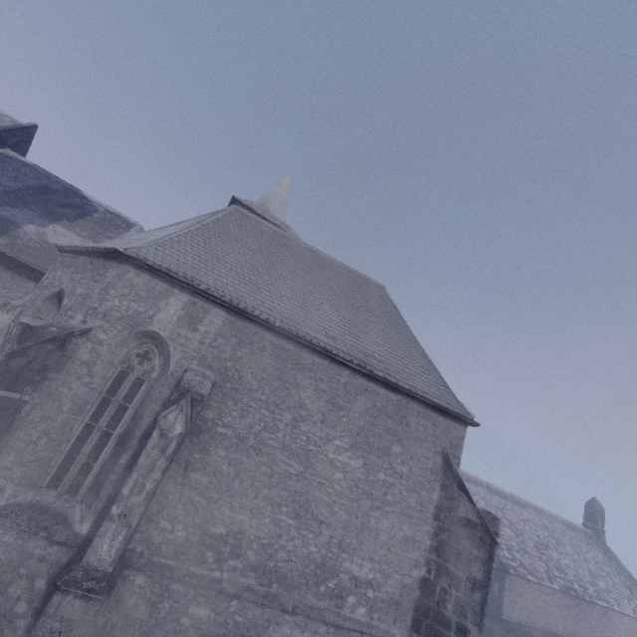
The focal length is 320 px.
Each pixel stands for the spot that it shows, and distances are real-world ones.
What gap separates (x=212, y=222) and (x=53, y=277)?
4.56m

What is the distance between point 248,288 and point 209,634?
288 inches

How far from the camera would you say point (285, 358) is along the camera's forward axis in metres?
7.96

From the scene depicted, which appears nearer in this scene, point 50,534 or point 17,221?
point 50,534

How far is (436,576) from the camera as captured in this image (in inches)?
293

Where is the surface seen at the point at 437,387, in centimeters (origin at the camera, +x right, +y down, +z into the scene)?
(353, 205, 945)

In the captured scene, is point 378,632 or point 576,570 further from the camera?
point 576,570

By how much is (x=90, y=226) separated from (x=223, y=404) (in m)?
11.2

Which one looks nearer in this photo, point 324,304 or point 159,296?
point 159,296

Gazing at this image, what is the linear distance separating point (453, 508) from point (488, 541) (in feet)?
3.01

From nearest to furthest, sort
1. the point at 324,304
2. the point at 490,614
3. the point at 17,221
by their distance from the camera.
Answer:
the point at 324,304 < the point at 17,221 < the point at 490,614

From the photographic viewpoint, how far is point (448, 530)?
780cm

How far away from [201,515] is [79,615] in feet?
7.27

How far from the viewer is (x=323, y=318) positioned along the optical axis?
370 inches

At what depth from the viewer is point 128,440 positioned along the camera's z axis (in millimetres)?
6562

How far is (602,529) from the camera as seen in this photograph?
3906 cm

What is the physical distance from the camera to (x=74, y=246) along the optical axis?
8094 millimetres

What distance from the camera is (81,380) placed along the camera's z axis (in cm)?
657

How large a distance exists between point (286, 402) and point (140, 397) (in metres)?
3.22

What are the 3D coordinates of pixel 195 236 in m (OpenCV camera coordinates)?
(-3.65, -2.44, 9.45)

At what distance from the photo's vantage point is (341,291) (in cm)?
1123

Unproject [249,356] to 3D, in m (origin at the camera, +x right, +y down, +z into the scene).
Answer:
(-1.68, 0.93, 7.71)

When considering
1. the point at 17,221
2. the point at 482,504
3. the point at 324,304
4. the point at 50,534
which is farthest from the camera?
the point at 482,504
